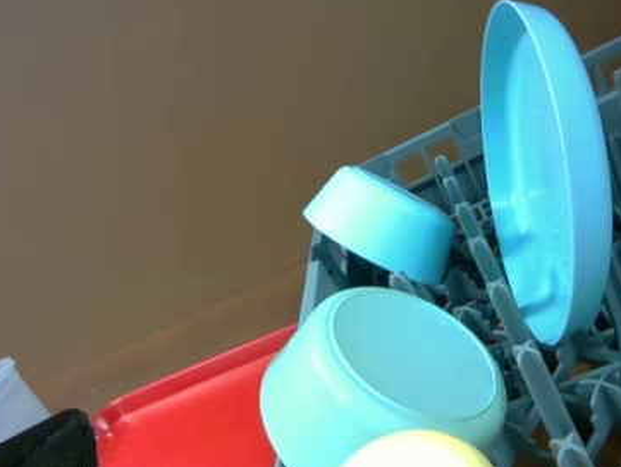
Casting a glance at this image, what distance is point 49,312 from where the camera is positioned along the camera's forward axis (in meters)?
0.75

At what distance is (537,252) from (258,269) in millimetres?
406

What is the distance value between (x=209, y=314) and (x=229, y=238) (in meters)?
0.10

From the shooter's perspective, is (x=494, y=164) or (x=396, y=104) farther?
(x=396, y=104)

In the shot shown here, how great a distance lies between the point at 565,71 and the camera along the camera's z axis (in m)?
0.22

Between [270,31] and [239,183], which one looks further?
[239,183]

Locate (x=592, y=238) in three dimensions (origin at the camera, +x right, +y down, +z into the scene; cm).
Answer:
(11.9, 0.2, 22.4)

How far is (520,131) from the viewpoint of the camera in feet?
1.16

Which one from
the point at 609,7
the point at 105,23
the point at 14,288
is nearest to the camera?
the point at 609,7

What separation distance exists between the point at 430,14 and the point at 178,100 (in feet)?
0.92

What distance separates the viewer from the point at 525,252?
35.3 centimetres

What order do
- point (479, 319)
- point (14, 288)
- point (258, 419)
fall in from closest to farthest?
point (479, 319)
point (258, 419)
point (14, 288)

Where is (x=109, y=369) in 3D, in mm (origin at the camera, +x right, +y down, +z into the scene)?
(-244, 167, 707)

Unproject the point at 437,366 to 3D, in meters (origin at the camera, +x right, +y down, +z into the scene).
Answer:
(0.058, 0.060, 0.250)

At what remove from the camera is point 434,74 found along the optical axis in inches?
22.55

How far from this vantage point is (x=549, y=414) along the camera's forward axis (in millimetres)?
234

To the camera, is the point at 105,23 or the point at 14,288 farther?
the point at 14,288

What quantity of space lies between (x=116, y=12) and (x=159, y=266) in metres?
0.29

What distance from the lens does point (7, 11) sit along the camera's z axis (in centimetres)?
60.5

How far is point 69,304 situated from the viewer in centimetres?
74.1

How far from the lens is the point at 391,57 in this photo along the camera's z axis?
1.875 ft

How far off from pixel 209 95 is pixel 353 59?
16.0 centimetres

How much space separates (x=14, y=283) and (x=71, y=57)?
0.30m
